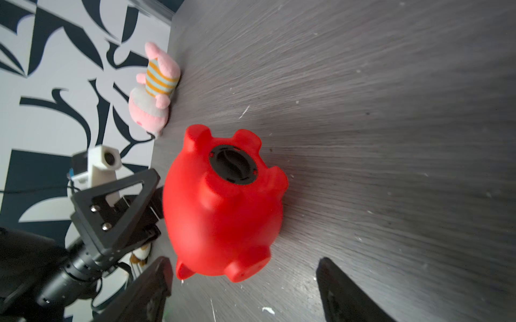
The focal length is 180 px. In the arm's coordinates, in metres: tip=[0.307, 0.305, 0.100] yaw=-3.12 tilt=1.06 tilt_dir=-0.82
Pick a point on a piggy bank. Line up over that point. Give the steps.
Piggy bank: at (223, 218)
Going straight down, the gripper lands at: (329, 246)
Gap right in the picture: about -0.024 m
Gap up in the picture: about 0.022 m
Picture right, in the arm's axes = (cos(yaw), sin(yaw)) = (cos(-3.12), sin(-3.12)) = (-1.000, -0.022)
Picture up, in the arm's axes = (-sin(yaw), cos(yaw)) = (0.022, -1.000)
Move = gap right * picture right + gap up * picture up = -0.024 * (-1.000, -0.022) + 0.022 * (0.022, -1.000) = (0.024, -0.021) m
Target = tip + move = (0.307, 0.305) + (0.024, -0.021) = (0.331, 0.284) m
Distance to move = sqrt(0.024^2 + (-0.021)^2) = 0.032 m
Lined up to begin with (within 0.02 m)? 0.032 >= 0.02, so no
